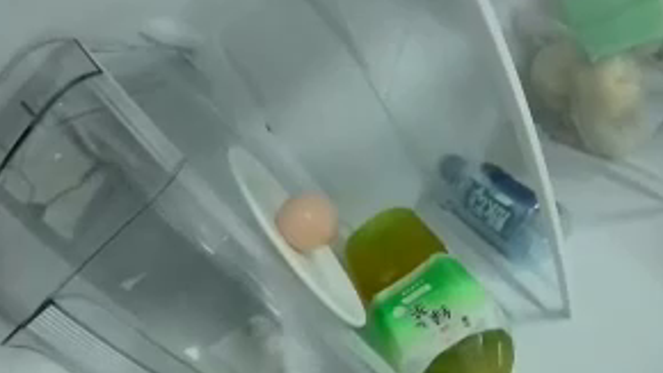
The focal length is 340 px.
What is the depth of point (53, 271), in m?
0.131
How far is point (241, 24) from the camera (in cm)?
35.7
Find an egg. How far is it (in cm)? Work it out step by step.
Location: (305, 218)
Edges: (286, 200), (328, 242)
Size in pixels = sqrt((328 - 286)^2 + (242 - 200)^2) = 59 px
Real size ≈ 3.9 cm
Distance = focal length * real size / size in pixels = 340 * 3.9 / 59 = 22.5 cm
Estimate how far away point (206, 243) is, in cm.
15.3
